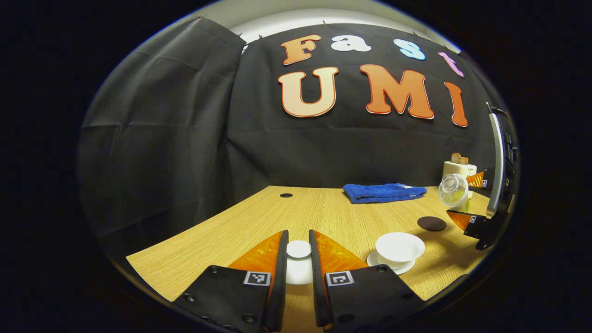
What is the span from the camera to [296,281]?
0.238ft

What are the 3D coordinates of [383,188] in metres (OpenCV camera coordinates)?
(0.386, 0.100, 0.568)

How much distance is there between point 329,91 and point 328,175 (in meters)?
0.486

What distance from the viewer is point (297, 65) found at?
26.41 inches

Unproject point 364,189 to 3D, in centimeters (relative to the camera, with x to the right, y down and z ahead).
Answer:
(28.8, 10.0, 57.1)

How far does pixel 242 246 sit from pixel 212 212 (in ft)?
1.634

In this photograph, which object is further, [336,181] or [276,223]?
[336,181]

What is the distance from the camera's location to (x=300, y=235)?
335mm

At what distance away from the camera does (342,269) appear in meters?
0.072

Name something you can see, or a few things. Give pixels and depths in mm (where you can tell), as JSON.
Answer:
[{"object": "bottle", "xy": [452, 190]}, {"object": "dark round coaster", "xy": [431, 224]}, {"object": "table", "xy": [259, 222], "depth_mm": 398}, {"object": "teacup lid", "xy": [299, 249], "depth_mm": 106}]

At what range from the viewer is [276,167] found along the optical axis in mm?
800

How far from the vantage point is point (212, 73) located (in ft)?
1.850

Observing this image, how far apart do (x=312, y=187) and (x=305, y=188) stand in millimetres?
36

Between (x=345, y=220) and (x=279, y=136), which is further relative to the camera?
(x=279, y=136)

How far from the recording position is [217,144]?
696 mm

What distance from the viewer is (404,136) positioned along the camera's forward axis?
1.791 ft

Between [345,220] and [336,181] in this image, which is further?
[336,181]

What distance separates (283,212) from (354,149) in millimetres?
454
